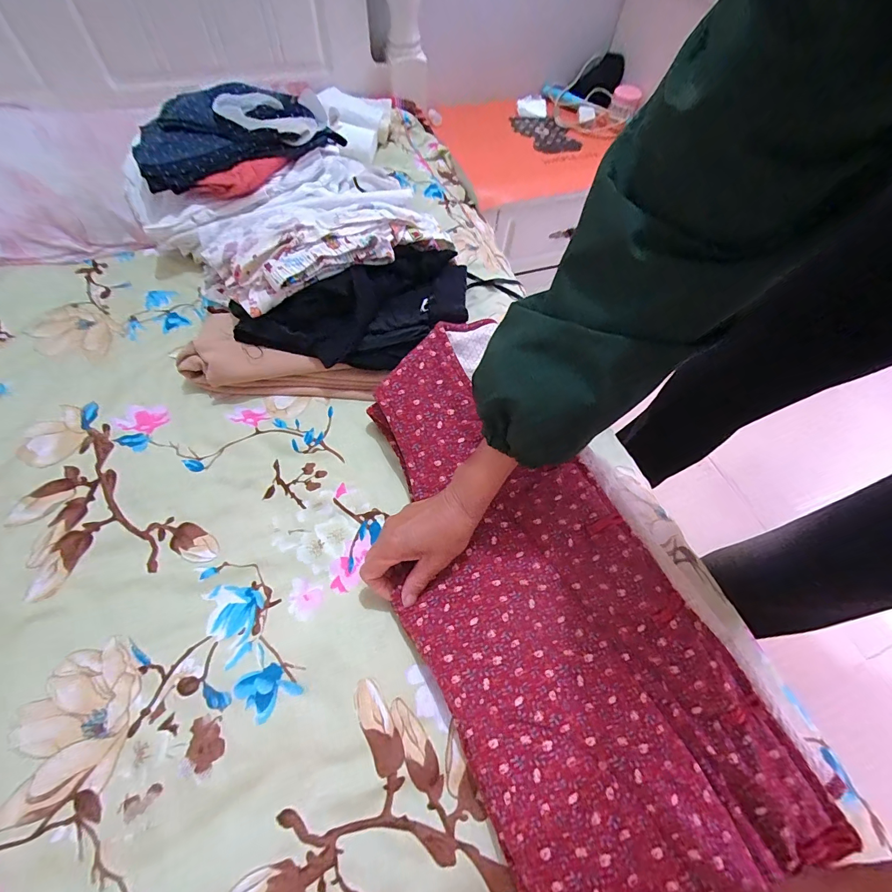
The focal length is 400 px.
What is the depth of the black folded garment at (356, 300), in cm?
51.7
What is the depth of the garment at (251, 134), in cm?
61.9
